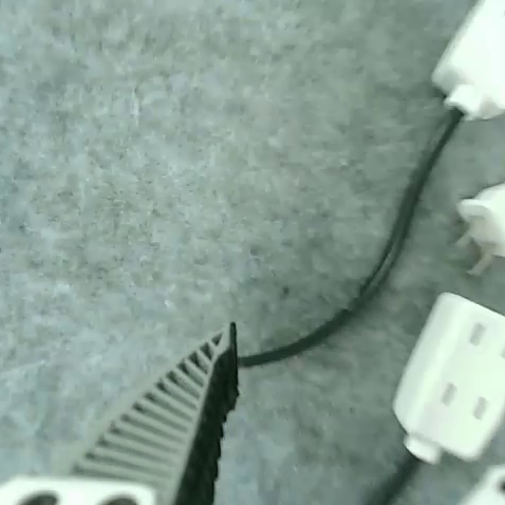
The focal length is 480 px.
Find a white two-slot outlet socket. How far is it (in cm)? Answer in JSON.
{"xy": [465, 375], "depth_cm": 15.6}
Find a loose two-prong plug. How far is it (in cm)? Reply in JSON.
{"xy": [500, 217], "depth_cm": 16.7}
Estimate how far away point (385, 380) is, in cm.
17.4
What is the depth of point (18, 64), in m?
0.16
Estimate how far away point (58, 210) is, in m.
0.16
